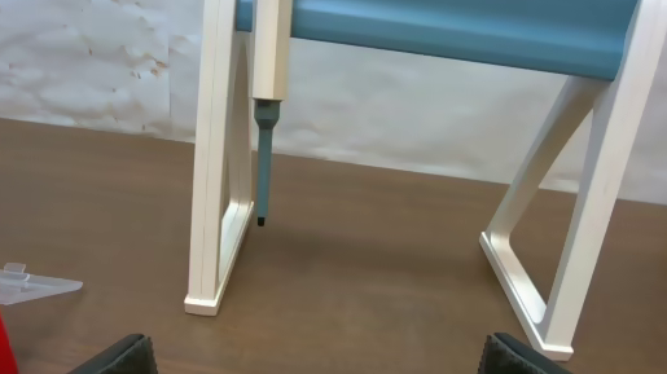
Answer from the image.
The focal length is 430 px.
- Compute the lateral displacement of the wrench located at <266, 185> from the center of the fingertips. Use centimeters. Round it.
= Wrench not visible.
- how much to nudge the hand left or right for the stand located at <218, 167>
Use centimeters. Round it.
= left: 8
